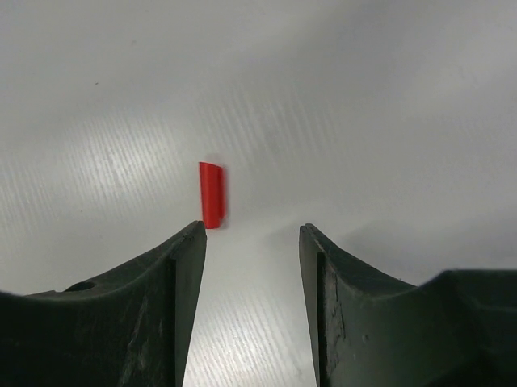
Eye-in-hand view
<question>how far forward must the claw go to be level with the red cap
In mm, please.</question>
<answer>41 mm.</answer>
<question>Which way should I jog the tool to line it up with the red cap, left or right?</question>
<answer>Left.</answer>
